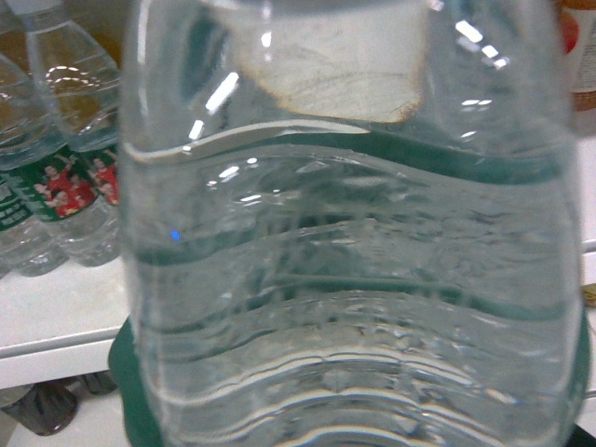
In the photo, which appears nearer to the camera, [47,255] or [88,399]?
[47,255]

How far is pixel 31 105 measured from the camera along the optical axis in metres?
0.280

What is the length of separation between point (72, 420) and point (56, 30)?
563 millimetres

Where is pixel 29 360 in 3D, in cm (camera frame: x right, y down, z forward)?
(-22.5, 10.6, 30.3)

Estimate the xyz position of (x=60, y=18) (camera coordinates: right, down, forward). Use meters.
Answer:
(-0.170, -0.149, 0.258)

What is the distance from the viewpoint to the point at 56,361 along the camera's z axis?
0.304m

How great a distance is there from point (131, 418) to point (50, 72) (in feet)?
0.924

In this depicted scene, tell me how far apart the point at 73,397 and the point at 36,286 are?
32.0 cm

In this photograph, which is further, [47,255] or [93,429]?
[93,429]

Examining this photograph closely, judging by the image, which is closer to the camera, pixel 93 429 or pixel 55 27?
pixel 55 27

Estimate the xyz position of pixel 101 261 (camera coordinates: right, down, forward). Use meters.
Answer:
(-0.199, 0.029, 0.364)

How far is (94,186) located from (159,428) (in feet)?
1.020

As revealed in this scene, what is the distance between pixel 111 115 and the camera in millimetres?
279

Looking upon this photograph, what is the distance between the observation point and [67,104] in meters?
0.273

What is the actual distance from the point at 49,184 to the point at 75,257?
0.088 m

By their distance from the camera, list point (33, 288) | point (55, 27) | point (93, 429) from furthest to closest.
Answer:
point (93, 429) → point (33, 288) → point (55, 27)

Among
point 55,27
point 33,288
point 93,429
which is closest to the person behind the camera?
point 55,27

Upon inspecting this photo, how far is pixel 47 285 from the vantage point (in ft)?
1.175

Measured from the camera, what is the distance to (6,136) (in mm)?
278

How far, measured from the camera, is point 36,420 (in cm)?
53.4

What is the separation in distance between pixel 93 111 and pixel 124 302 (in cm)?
15.7

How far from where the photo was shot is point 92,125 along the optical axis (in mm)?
278

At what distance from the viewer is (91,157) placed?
0.945ft
